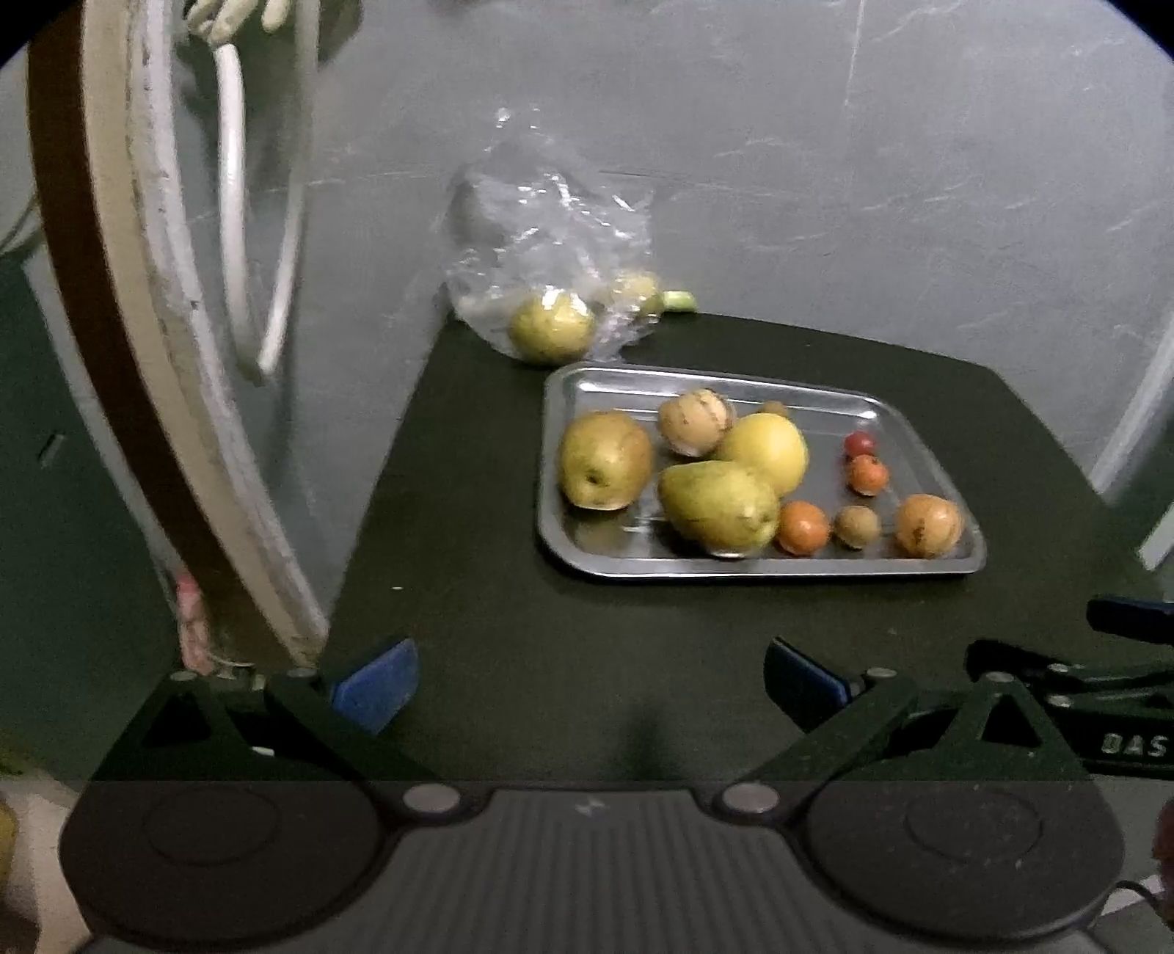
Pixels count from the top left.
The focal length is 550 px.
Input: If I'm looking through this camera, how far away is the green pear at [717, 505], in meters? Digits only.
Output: 0.270
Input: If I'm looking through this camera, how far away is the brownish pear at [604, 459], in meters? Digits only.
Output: 0.295
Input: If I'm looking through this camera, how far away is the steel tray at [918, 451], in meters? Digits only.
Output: 0.399
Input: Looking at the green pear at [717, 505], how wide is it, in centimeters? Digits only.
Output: 6.3
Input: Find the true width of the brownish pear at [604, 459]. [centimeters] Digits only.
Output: 5.5
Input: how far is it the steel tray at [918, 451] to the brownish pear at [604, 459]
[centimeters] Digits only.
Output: 28.6
